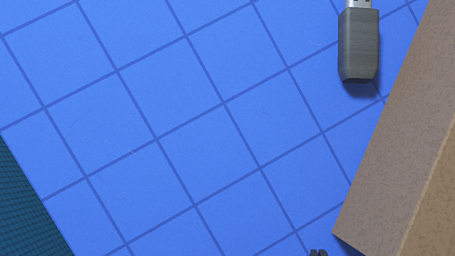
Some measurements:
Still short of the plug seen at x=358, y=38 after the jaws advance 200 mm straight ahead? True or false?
false
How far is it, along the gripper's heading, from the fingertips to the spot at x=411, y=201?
24 mm
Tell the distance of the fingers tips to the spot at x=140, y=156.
106 mm
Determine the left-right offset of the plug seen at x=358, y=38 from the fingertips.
36 mm right
